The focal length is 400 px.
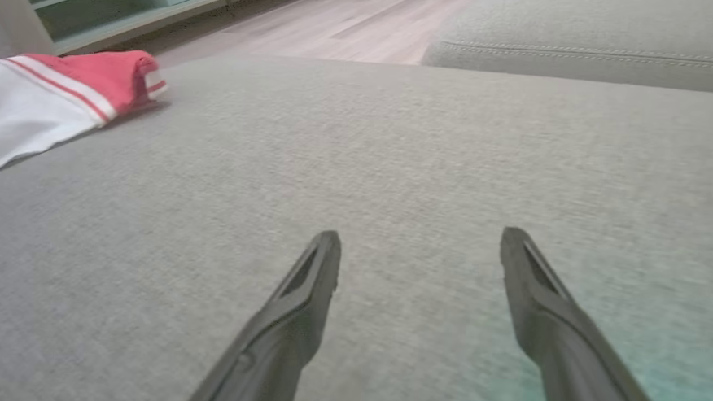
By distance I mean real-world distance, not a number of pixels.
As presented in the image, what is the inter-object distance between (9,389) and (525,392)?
15.7 centimetres

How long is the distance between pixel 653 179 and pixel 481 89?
128 mm

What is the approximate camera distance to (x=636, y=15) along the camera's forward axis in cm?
37.8

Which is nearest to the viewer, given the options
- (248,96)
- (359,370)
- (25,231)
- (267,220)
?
(359,370)

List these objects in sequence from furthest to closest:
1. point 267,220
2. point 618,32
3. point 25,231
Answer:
point 618,32
point 25,231
point 267,220

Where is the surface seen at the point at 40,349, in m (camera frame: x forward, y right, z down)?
(0.146, -0.106, 0.050)

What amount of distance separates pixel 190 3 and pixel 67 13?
507 millimetres

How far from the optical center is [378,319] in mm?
118

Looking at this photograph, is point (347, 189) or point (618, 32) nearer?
point (347, 189)

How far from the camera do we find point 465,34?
471 mm

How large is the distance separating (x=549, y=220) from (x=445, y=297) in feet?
0.160

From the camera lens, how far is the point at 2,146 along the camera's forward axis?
301 millimetres

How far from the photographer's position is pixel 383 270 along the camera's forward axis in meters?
0.133

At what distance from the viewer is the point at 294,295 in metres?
0.086

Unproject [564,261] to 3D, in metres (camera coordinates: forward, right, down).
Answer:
(0.117, 0.065, 0.019)

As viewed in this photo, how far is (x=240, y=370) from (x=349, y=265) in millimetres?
71

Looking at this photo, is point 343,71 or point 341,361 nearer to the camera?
point 341,361

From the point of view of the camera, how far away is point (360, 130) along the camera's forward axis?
0.220 metres

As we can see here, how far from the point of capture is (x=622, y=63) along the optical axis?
362mm

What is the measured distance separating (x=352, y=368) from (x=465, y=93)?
0.621 feet

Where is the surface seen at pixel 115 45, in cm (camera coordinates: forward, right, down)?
(215.6, -118.4, -76.9)

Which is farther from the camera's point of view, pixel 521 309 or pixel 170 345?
pixel 170 345

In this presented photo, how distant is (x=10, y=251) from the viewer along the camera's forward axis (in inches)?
7.96
